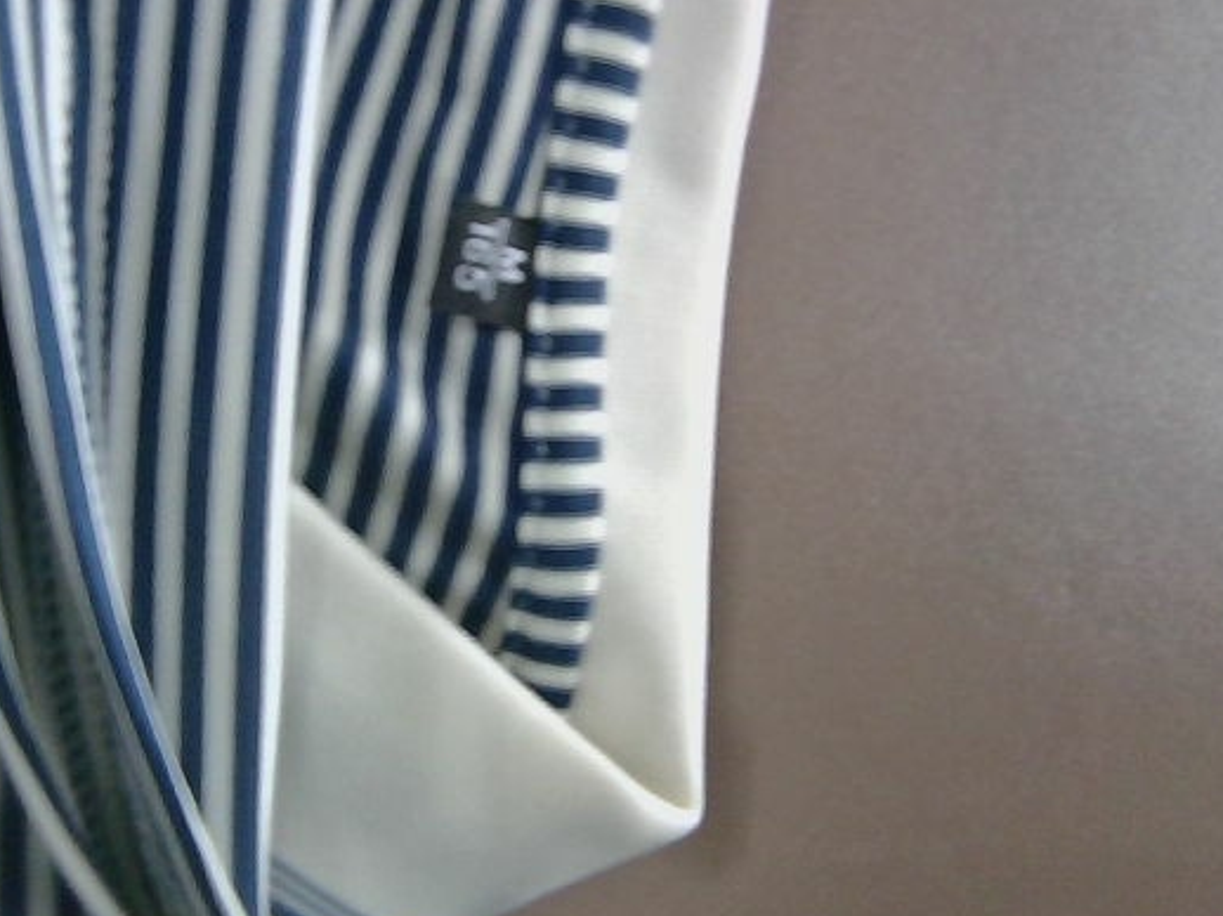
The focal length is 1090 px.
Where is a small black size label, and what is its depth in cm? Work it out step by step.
Pixel: (485, 282)
Edges: (476, 319), (501, 208)
Size in the image = sqrt((501 - 476)^2 + (319 - 208)^2) = 114 px
Physical size: about 1.4 cm
Distance = focal length * physical size / size in the image = 1090 * 1.4 / 114 = 13.4 cm
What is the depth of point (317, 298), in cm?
12.8
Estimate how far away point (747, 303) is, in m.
0.159
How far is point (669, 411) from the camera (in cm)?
14.5
